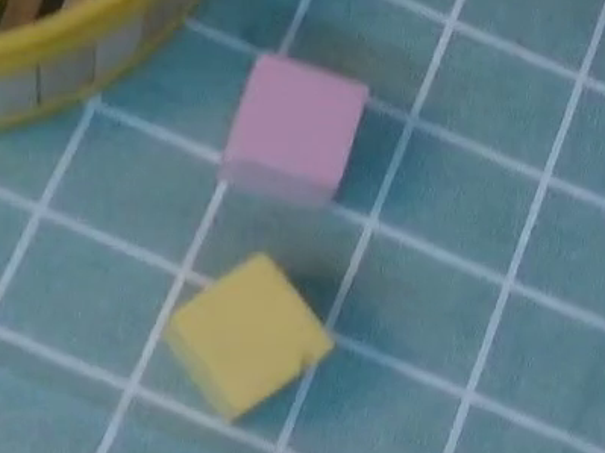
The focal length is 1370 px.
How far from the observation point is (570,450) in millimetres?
430

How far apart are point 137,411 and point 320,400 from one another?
0.056m

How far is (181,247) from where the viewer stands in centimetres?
42.6

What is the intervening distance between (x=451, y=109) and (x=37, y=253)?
0.468ft

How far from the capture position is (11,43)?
1.196 ft

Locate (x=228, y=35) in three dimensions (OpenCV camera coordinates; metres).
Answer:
(-0.024, -0.063, 0.446)

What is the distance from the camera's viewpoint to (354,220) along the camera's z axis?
0.438 m

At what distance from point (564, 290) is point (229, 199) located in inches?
4.37

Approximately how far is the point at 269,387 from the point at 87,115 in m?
0.109

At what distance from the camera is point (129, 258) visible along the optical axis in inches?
16.62

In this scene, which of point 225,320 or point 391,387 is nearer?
point 225,320

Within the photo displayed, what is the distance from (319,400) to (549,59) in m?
0.141

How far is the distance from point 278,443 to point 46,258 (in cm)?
9.0

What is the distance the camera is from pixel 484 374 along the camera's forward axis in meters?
0.432

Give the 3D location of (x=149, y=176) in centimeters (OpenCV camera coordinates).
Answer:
(-4.8, -1.6, 43.0)

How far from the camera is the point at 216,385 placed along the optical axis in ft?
1.255

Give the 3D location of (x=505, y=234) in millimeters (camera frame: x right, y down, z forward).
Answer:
(65, 2, 445)

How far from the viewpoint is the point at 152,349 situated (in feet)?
1.365

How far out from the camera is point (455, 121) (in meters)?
0.452
